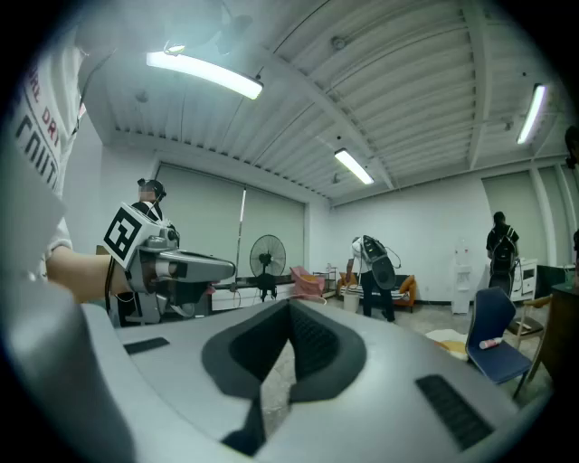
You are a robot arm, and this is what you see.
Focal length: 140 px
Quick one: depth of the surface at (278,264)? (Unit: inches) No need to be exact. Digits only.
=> 91
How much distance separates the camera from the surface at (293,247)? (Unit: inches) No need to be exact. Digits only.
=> 138
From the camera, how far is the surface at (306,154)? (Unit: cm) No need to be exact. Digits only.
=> 234
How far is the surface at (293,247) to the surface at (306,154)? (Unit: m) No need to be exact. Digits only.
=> 2.21
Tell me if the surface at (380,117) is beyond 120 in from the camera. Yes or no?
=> no
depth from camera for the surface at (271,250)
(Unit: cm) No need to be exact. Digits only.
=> 230
